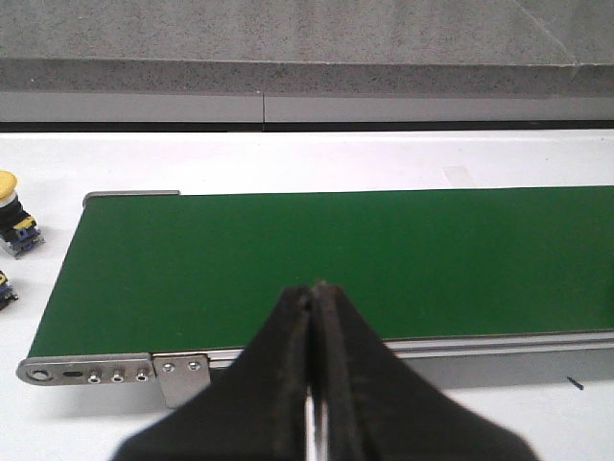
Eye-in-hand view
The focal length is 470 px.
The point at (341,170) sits 54.9 cm from the camera.
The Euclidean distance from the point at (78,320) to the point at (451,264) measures 26.7 cm.
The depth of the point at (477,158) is 57.6 cm.
